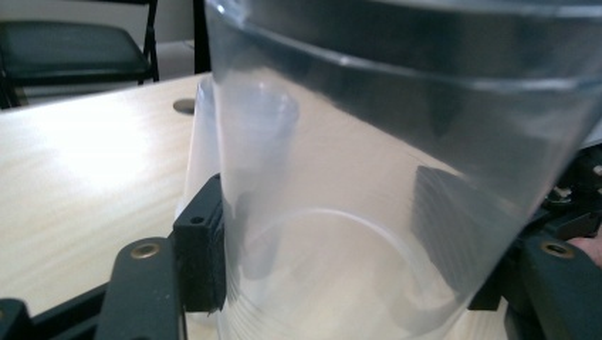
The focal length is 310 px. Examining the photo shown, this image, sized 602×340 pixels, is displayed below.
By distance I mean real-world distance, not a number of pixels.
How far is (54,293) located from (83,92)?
1.41m

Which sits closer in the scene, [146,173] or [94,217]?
[94,217]

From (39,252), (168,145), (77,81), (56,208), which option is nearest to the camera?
(39,252)

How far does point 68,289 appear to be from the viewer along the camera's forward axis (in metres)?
0.23

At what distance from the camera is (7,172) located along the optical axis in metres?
0.30

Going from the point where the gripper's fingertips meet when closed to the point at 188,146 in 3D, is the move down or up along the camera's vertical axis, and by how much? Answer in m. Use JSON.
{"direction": "up", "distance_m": 0.038}

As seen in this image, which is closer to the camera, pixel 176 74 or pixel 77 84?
pixel 77 84

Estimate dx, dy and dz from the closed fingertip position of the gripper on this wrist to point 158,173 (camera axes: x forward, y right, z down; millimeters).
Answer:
(231, -170, -4)

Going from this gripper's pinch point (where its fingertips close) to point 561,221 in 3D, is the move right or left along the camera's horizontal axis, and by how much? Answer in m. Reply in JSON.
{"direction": "right", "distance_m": 0.185}

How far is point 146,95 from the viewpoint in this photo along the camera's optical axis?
45.9cm

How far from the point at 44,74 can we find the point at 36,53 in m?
0.10

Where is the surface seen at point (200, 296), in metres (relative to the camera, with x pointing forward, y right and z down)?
(0.075, -0.025, 0.031)

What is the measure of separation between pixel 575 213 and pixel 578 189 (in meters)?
0.02

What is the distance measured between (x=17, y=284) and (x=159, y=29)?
5.798 ft

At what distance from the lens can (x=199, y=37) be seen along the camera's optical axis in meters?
1.37

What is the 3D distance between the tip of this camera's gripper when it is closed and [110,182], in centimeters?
29.3

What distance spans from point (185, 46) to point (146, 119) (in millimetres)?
1747

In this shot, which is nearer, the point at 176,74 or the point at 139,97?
the point at 139,97

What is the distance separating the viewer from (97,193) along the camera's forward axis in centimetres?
30.4

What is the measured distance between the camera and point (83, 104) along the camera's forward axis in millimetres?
406

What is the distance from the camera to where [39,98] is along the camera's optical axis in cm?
126.1

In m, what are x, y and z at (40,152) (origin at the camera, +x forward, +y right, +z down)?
(0.326, -0.278, -0.019)

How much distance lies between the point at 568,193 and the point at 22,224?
0.45 m

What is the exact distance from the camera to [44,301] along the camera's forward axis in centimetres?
22.2

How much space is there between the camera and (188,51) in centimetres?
190.5

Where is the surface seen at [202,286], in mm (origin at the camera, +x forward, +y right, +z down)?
(75, -24, 28)

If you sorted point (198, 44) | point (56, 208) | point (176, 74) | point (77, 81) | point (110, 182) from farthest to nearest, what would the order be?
point (176, 74) → point (198, 44) → point (77, 81) → point (110, 182) → point (56, 208)
